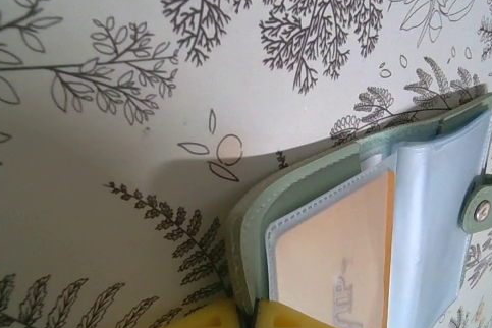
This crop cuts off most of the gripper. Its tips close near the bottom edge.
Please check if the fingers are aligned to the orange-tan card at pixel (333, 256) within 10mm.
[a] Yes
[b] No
b
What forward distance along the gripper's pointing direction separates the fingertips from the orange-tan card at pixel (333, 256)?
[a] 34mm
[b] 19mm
b
